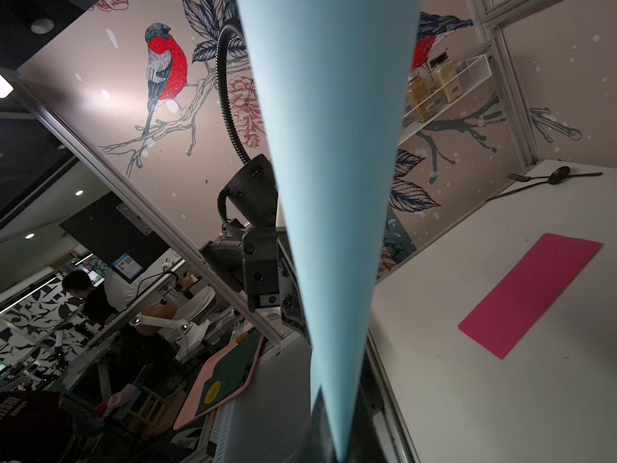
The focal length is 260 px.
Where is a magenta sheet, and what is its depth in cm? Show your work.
Location: (498, 322)
Edges: (479, 343), (573, 238)
Size in pixels = sqrt((573 - 479)^2 + (343 - 238)^2) = 141 px
Physical size: about 29.6 cm
Distance from the camera = focal length * physical size / size in pixels = 260 * 29.6 / 141 = 54.6 cm
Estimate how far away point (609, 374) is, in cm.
37.1
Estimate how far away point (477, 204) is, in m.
0.885
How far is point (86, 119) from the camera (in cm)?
62.5
